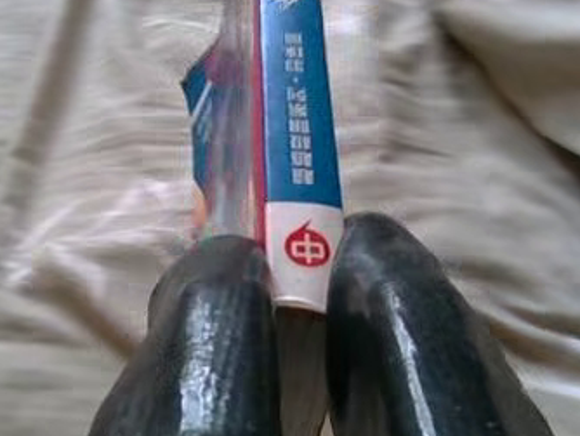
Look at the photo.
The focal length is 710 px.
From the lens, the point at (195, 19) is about 20 in away.
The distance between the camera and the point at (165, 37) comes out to 19 in.
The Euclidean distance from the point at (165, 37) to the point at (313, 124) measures 16 in.
